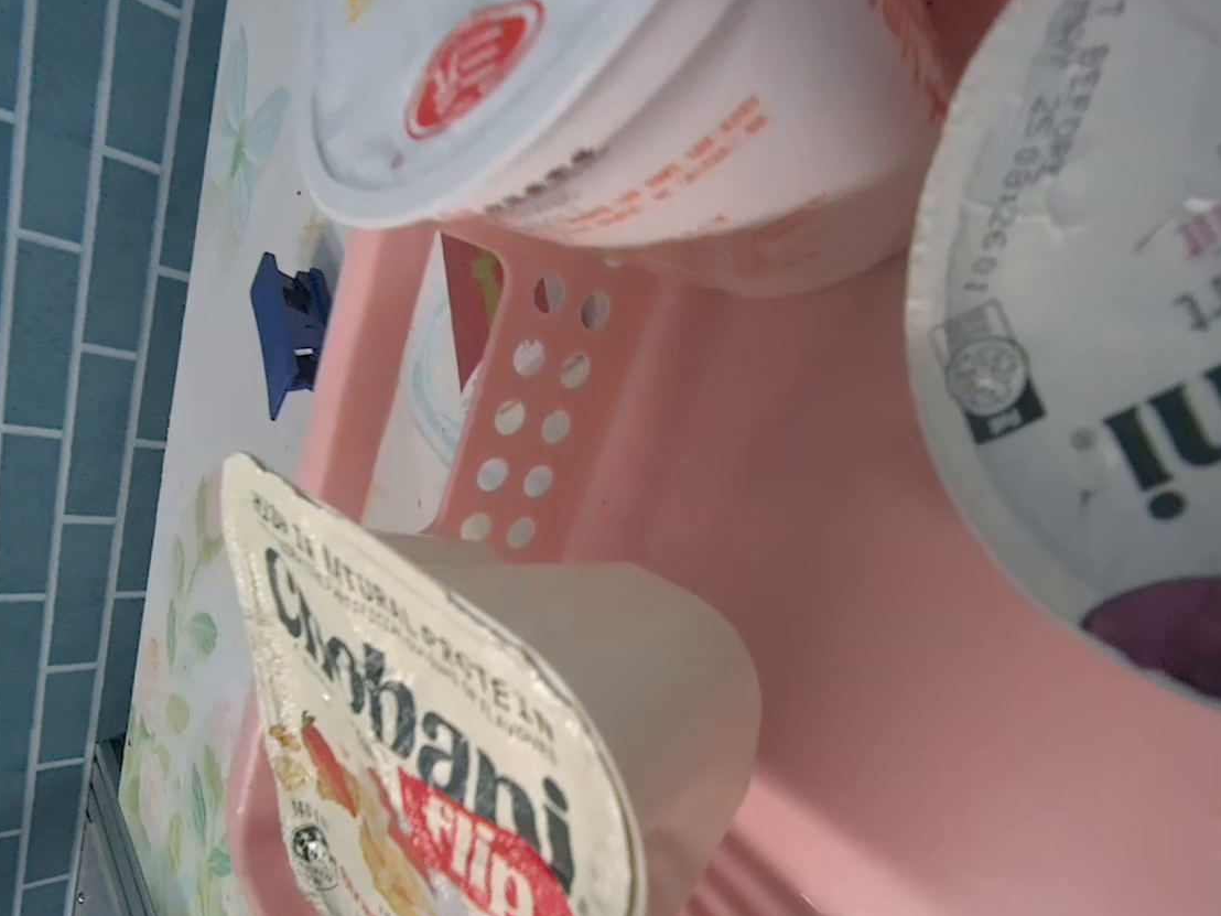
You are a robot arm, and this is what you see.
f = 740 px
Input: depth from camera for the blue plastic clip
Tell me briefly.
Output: Its depth is about 32.8 cm.
